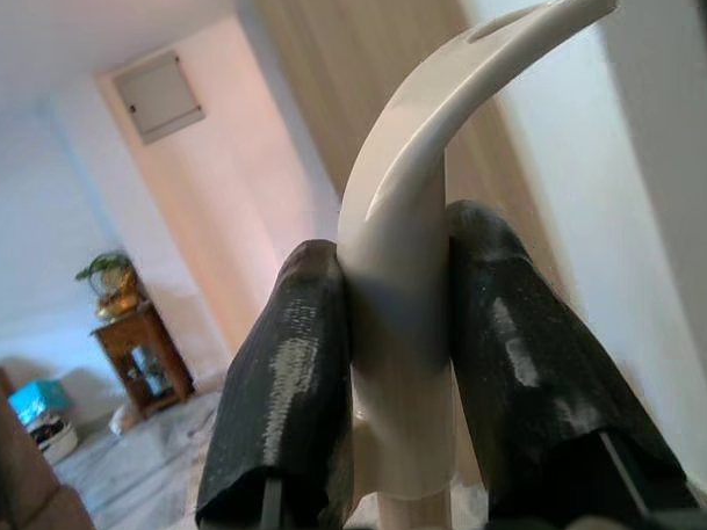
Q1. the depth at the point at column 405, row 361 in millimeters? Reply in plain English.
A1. The camera is separated from the point at column 405, row 361 by 86 mm.

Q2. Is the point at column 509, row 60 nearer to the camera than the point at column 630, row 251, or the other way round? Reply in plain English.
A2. From the camera's viewpoint, the closer of the point at column 630, row 251 and the point at column 509, row 60 is the point at column 509, row 60.

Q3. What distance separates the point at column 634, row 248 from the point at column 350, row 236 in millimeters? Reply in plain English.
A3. Going straight from the point at column 634, row 248 to the point at column 350, row 236 covers 886 mm.

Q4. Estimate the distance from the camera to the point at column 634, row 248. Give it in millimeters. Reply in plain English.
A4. Relative to the camera, the point at column 634, row 248 sits at a depth of 819 mm.

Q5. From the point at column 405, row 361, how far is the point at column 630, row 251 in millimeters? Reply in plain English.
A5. Straight-line distance, the point at column 405, row 361 to the point at column 630, row 251: 881 mm.

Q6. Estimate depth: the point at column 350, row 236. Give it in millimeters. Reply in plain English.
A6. The point at column 350, row 236 is at a depth of 79 mm.

